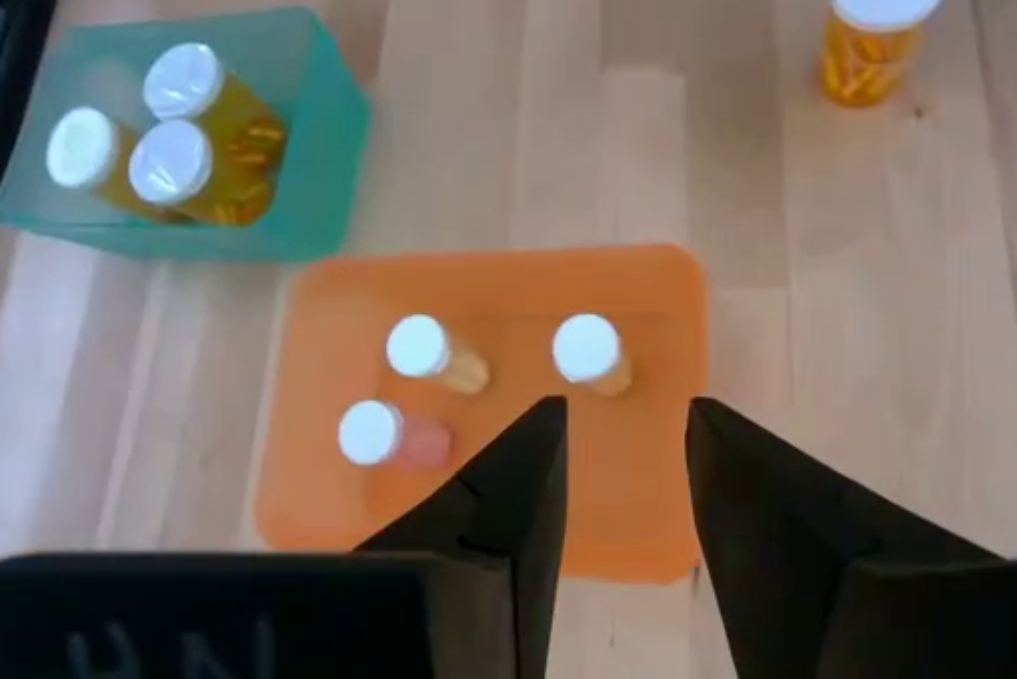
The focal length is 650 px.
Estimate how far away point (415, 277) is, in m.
0.302
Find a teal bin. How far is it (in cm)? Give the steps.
Location: (273, 45)
Edges: (22, 128), (365, 137)
Size in pixels = sqrt((365 - 22)^2 + (137 - 128)^2) = 343 px
Physical size ≈ 19.4 cm
Depth = focal length * physical size / size in pixels = 650 * 19.4 / 343 = 36.8 cm
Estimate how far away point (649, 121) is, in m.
0.353
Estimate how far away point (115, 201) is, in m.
0.356
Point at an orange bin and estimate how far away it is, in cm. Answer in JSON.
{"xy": [501, 297], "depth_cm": 32.1}
